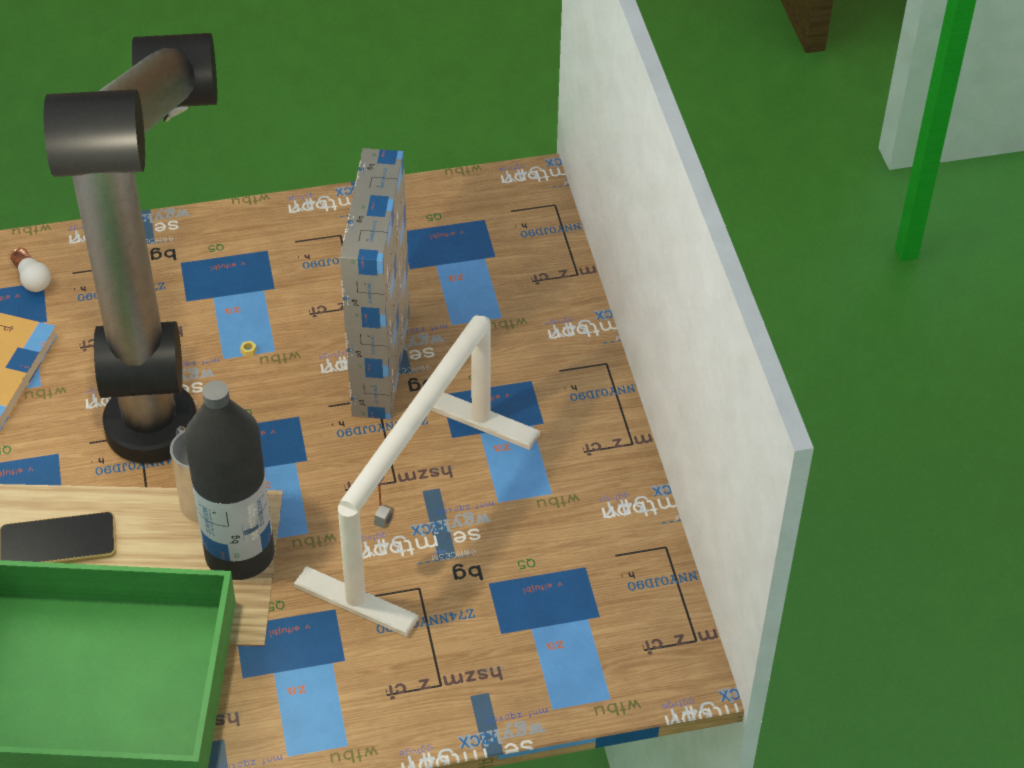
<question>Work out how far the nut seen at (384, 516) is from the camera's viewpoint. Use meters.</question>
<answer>Maybe 2.49 m.</answer>
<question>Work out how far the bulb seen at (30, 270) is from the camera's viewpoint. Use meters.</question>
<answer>Maybe 2.86 m.</answer>
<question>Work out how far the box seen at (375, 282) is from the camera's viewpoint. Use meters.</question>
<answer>Maybe 2.54 m.</answer>
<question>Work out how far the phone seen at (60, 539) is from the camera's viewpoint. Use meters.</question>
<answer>Maybe 2.59 m.</answer>
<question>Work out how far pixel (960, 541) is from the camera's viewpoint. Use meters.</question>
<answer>Maybe 3.80 m.</answer>
